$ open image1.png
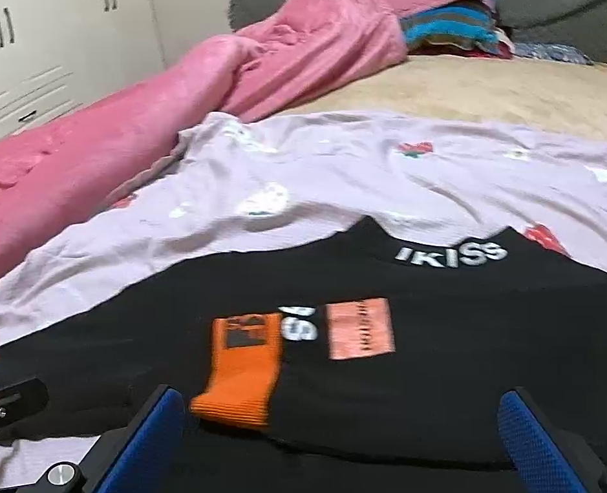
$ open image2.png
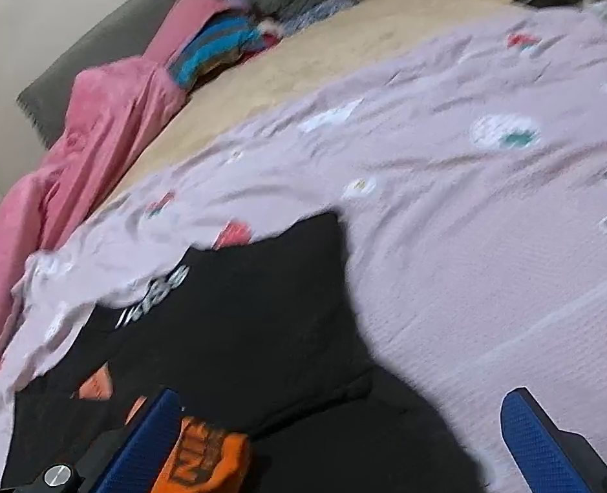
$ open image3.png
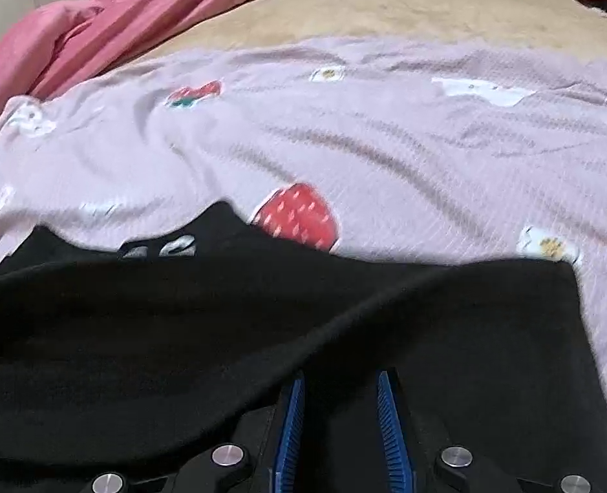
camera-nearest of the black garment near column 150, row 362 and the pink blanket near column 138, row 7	The black garment
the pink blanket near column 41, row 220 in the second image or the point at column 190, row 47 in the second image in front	The pink blanket near column 41, row 220 in the second image
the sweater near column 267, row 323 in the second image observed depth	0.264 metres
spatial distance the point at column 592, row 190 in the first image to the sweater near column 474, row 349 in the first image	0.319 metres
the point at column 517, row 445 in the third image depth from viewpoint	0.102 metres
